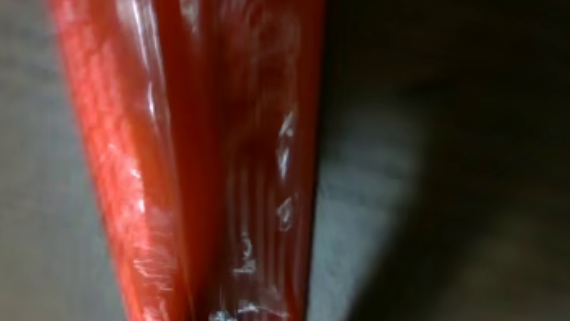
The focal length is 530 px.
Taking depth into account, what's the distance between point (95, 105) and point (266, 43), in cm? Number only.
2.4

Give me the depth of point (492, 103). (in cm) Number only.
6.5

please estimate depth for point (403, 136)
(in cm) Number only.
6.9

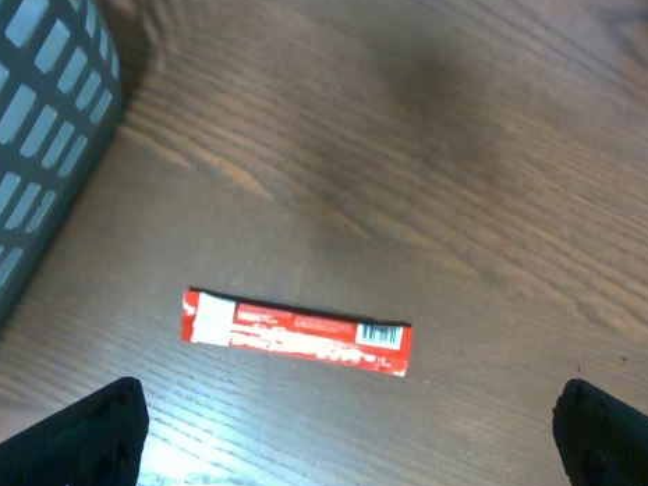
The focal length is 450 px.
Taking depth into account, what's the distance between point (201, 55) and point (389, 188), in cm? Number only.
17.3

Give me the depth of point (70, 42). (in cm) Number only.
22.7

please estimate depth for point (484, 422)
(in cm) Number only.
31.7

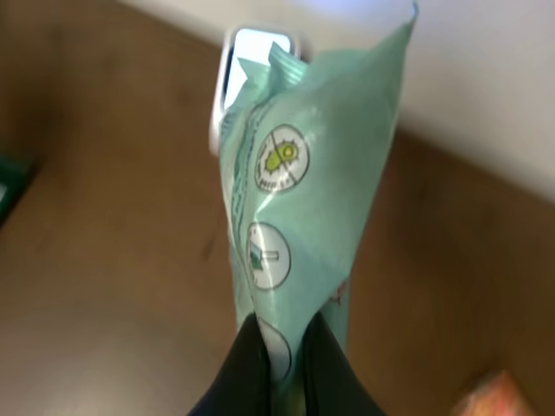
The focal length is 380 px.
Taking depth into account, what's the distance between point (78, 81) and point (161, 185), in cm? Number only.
18.7

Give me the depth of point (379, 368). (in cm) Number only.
41.6

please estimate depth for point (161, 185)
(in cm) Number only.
45.7

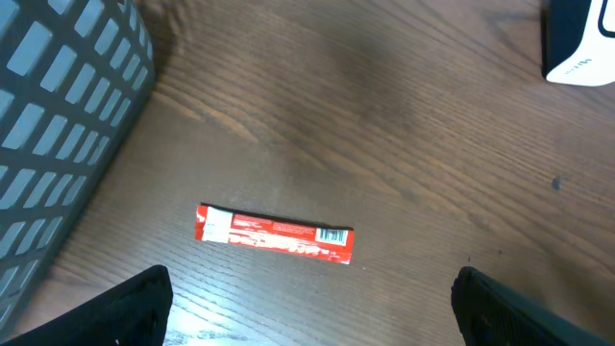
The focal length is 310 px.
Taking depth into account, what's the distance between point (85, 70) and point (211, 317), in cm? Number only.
23.5

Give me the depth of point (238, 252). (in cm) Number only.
31.2

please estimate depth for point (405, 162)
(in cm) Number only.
34.4

